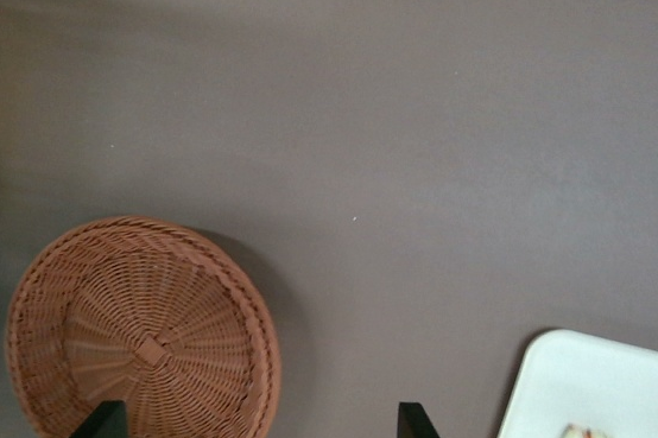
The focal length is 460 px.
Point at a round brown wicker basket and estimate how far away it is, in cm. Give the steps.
Pixel: (134, 312)
Opposite edges: (22, 279), (267, 428)
Apparent span = sqrt((267 - 22)**2 + (428 - 279)**2) = 287 px
Actual span ~ 28.7 cm
Distance from the camera = focal length * actual span / apparent span = 460 * 28.7 / 287 = 46.0 cm
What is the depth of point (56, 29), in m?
0.478
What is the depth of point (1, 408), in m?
0.553
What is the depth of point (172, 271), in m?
0.480
